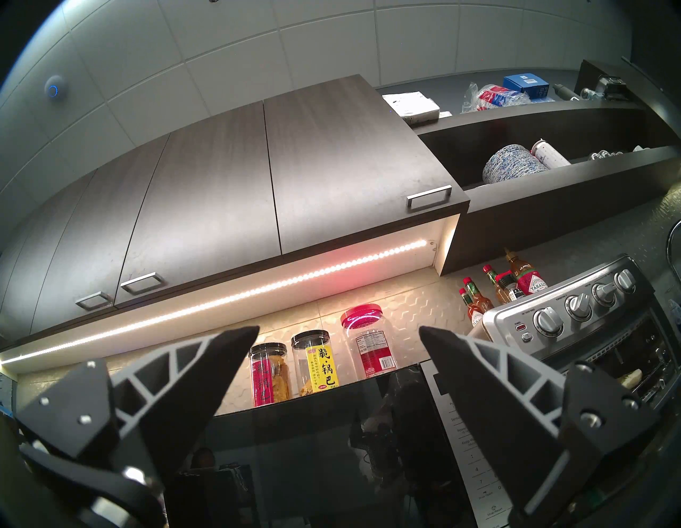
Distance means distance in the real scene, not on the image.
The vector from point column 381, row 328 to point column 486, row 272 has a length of 335 mm.
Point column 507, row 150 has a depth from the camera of 795 mm.
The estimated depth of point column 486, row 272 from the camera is 679 mm.
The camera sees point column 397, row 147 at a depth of 723 mm.
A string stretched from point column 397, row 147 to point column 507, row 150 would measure 406 mm.
